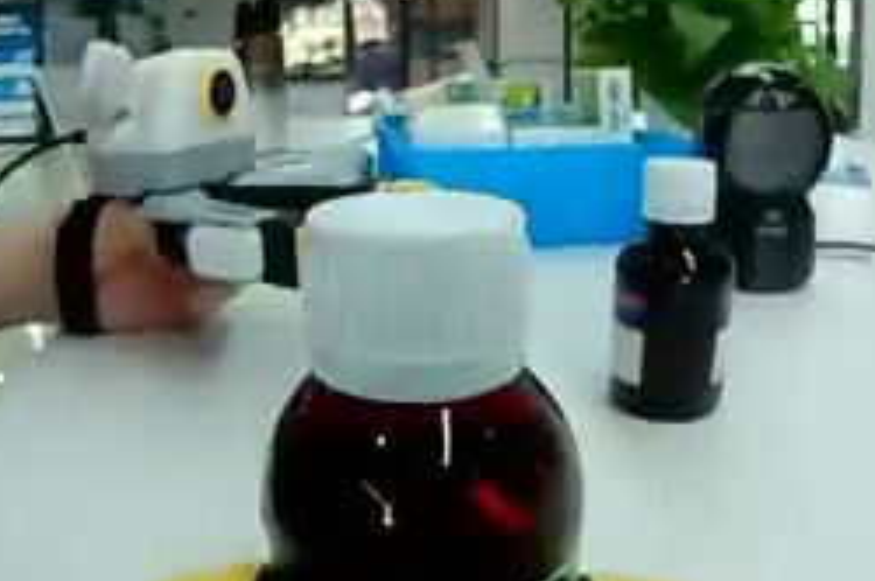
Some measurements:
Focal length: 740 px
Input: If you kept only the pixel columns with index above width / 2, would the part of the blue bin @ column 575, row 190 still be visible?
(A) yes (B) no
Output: (A)
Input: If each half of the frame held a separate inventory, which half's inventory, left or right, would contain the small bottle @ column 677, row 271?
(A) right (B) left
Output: (A)
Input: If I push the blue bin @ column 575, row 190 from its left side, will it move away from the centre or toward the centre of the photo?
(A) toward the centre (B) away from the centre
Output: (B)
